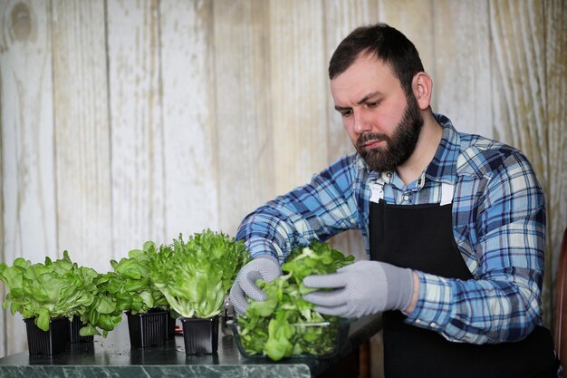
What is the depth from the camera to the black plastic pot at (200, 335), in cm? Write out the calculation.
Edges: (200, 318), (200, 355)
True size across the view ≈ 6.4 cm
Apparent size = 355 - 318 = 37 px
Focal length ≈ 1420 px
Distance from the camera = focal length · true size / apparent size = 1420 · 6.4 / 37 = 245.6 cm
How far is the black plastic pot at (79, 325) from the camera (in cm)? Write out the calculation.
Edges: (76, 315), (76, 343)
True size across the view ≈ 5.2 cm
Apparent size = 343 - 315 = 28 px
Distance from the camera = focal length · true size / apparent size = 1420 · 5.2 / 28 = 263.7 cm
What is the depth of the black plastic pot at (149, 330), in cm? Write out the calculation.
Edges: (128, 329), (167, 329)
True size across the view ≈ 7.2 cm
Apparent size = 167 - 128 = 39 px
Distance from the camera = focal length · true size / apparent size = 1420 · 7.2 / 39 = 262.2 cm
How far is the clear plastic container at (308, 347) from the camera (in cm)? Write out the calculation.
Edges: (233, 339), (347, 338)
True size across the view ≈ 18.7 cm
Apparent size = √((347 - 233)² + (339 - 338)²) = 114 px
Distance from the camera = focal length · true size / apparent size = 1420 · 18.7 / 114 = 232.9 cm
